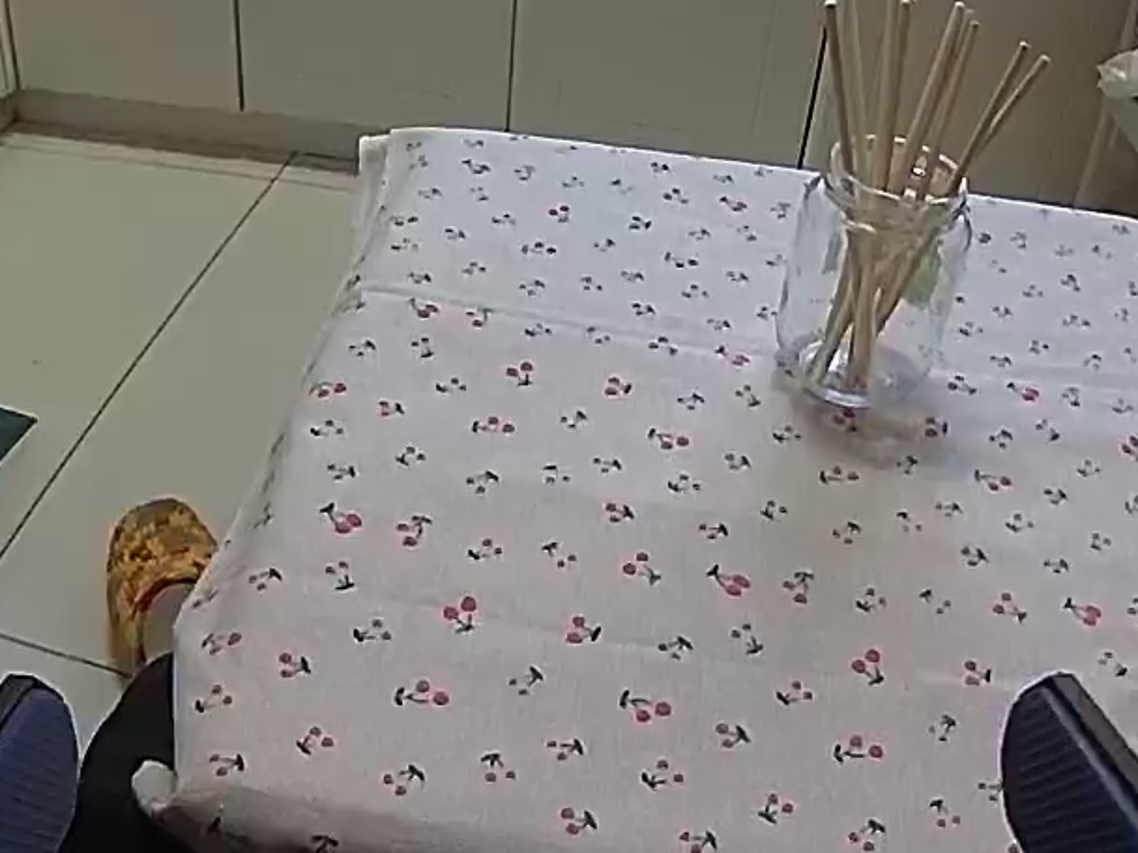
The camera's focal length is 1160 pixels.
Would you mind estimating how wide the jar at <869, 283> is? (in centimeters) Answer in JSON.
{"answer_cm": 8.6}
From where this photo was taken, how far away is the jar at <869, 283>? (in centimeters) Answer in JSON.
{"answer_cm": 52.1}
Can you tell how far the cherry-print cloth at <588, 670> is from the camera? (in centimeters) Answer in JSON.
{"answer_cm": 42.3}
